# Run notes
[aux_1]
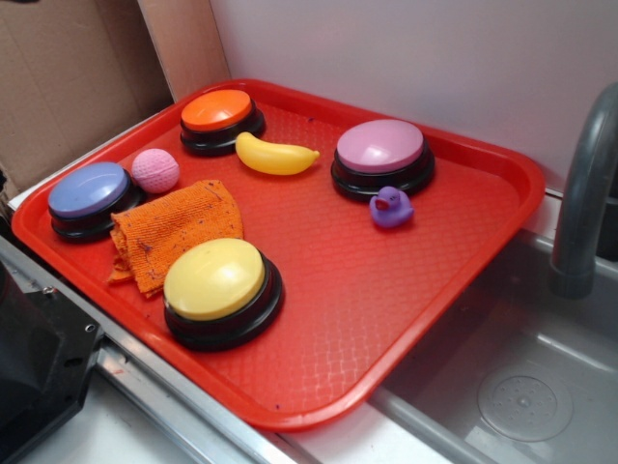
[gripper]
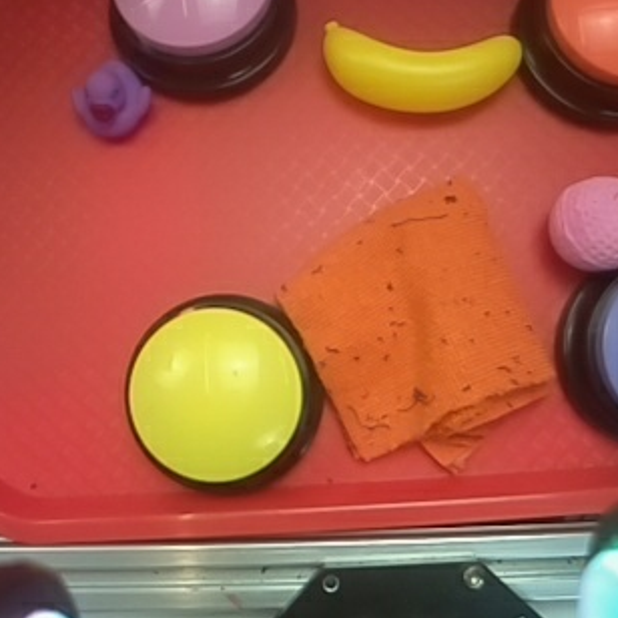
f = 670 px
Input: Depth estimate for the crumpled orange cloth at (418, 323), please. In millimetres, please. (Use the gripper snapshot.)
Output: 283 millimetres.
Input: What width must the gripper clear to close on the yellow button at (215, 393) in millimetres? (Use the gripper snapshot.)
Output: 71 millimetres.
